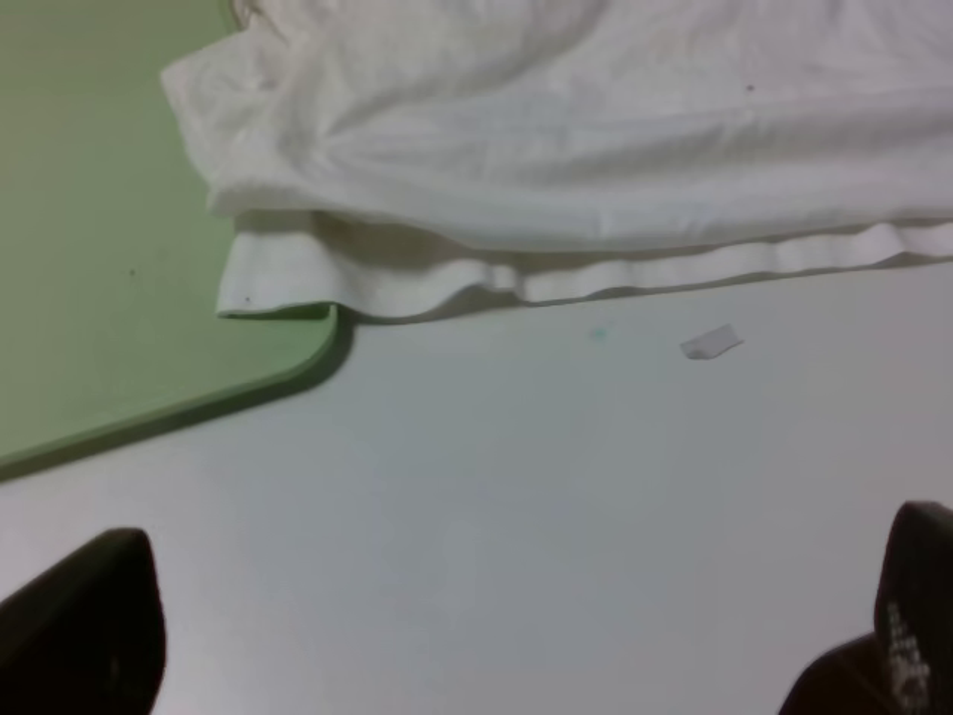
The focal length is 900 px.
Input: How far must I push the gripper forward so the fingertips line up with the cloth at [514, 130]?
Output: 372mm
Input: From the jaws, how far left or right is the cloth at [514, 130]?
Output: right by 15mm
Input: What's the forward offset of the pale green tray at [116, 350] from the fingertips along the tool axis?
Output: 260mm
